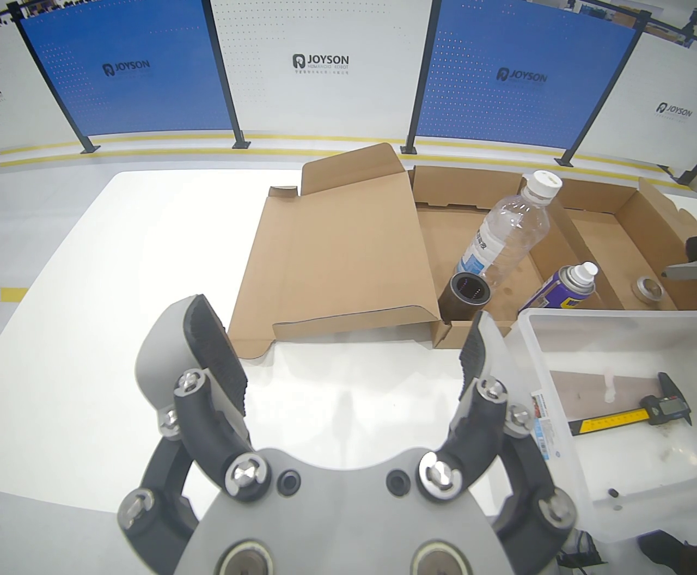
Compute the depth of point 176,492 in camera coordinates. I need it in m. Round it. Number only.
0.07
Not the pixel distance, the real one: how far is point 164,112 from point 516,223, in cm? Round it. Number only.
291
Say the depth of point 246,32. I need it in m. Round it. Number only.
1.68
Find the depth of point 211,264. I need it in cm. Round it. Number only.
42
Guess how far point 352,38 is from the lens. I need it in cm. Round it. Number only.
170
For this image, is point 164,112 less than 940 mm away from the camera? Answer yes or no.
no
